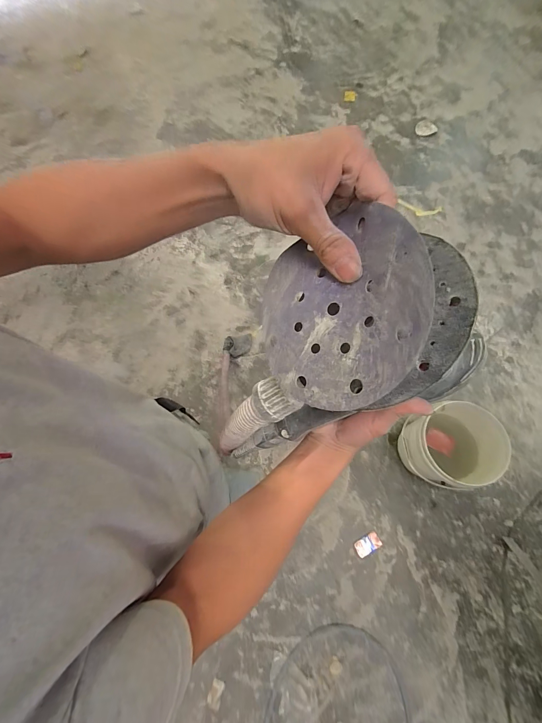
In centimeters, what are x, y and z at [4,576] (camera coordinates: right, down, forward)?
(-13.3, 10.7, 15.5)

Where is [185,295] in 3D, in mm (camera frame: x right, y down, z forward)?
(-474, -367, 1731)

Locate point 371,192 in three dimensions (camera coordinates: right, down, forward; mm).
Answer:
(64, -108, 198)

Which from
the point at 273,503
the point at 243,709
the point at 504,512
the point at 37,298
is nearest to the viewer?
the point at 273,503

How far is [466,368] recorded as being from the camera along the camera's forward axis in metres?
0.305

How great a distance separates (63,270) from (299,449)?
6.861 ft

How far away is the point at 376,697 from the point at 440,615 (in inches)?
14.41

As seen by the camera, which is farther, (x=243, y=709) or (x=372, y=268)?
(x=243, y=709)

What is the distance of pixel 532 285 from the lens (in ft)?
5.680

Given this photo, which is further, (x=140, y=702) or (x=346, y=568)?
(x=346, y=568)

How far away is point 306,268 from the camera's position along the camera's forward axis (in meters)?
0.247

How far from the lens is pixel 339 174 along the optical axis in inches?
7.94

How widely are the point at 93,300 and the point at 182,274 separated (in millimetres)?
529

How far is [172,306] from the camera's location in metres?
1.721

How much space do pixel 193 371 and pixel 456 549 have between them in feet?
4.593

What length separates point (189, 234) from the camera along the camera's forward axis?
198.2cm

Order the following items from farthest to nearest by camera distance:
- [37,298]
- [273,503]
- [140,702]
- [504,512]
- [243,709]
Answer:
1. [37,298]
2. [504,512]
3. [243,709]
4. [273,503]
5. [140,702]

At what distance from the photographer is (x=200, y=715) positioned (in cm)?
115.2

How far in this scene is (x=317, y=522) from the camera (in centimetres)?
133.6

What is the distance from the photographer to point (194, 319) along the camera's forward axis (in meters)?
1.692

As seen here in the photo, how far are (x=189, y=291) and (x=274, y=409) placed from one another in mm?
1566

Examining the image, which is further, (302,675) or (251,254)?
(251,254)

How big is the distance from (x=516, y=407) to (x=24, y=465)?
1.842 metres
